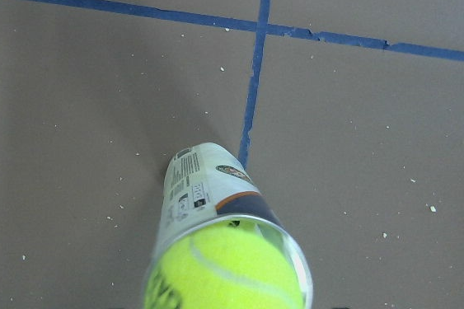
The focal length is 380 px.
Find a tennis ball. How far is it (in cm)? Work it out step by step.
Location: (222, 267)
Endpoints: (156, 266), (290, 266)
Span in the image = 290 - 156 = 134 px
Physical span ≈ 6.1 cm
Depth = focal length · physical span / span in the image = 380 · 6.1 / 134 = 17.3 cm
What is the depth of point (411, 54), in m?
0.381
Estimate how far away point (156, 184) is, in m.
0.380
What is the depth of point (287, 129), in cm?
38.2
